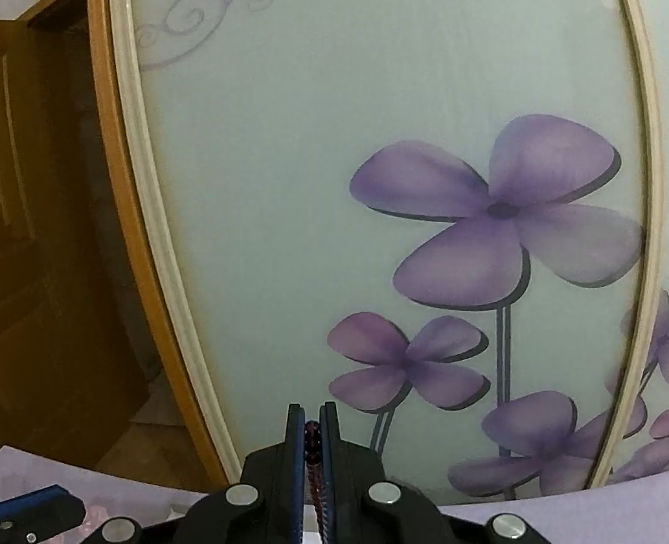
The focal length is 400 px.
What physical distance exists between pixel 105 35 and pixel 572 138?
0.752m

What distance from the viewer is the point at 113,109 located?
0.549 m

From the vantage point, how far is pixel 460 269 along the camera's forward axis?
1.904 ft

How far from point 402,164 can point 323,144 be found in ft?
0.376

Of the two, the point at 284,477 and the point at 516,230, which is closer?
the point at 284,477

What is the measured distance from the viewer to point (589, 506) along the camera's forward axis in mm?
275

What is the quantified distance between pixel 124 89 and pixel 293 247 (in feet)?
1.295

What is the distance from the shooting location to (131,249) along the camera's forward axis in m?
0.623

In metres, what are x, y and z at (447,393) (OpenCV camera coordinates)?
(0.198, 0.206, 0.650)

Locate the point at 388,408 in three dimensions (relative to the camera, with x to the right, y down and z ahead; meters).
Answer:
(0.099, 0.242, 0.678)

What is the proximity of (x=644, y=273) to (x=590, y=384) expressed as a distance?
0.736ft

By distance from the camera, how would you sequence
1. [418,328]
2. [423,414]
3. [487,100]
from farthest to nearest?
1. [423,414]
2. [418,328]
3. [487,100]

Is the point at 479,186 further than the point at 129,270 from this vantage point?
No

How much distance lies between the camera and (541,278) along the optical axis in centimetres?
56.2

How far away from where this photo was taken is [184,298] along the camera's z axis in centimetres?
66.1

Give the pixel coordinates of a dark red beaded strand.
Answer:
(313, 465)

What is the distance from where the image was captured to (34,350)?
3.974 feet

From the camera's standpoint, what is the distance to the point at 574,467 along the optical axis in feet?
2.168
